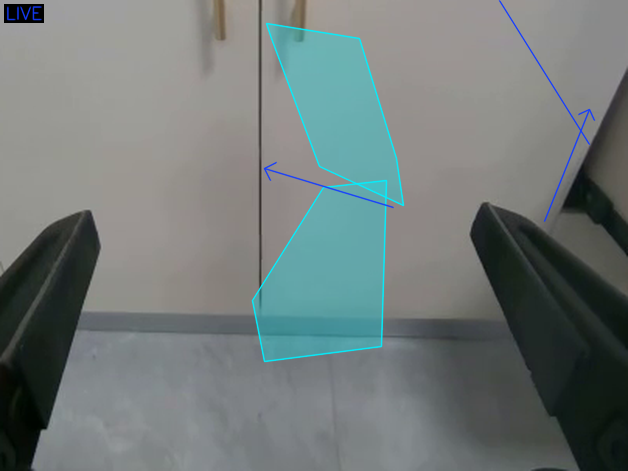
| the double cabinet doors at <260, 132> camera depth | 0.655 m |
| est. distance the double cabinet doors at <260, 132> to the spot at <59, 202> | 0.313 m |
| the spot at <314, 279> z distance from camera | 0.840 m |
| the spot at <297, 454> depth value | 0.822 m |
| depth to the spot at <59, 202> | 0.696 m |
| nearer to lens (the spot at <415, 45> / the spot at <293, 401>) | the spot at <415, 45> |
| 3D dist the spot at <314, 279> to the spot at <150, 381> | 0.367 m |
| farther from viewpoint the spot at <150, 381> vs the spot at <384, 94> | the spot at <150, 381> |
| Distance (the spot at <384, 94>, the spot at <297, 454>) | 0.575 m |
